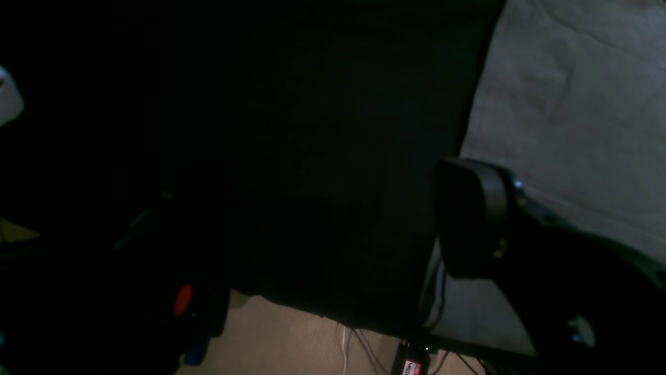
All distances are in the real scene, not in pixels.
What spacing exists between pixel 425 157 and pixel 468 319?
134 millimetres

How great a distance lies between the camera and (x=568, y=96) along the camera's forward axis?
0.23 meters

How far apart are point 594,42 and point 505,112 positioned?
91 millimetres

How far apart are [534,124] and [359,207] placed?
0.16 meters

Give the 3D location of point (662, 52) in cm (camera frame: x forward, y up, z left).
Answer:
(22.2, 11.2, -26.3)

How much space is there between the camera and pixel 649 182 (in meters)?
0.22

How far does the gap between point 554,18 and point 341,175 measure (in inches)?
8.43

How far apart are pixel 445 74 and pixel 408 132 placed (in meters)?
0.06

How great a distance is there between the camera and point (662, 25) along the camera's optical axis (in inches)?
8.75

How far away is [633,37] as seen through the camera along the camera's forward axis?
0.22 m

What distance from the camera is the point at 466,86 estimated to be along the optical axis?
0.23m

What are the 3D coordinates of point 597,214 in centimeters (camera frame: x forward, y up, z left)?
(22.3, -1.9, -20.7)

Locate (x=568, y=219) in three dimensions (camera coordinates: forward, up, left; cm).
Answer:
(22.5, -2.3, -18.5)

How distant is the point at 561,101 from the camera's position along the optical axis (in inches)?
8.85

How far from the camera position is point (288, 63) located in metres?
0.24

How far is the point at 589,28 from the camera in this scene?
0.738 ft

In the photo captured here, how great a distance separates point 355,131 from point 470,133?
9.2cm

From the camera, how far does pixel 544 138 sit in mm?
225
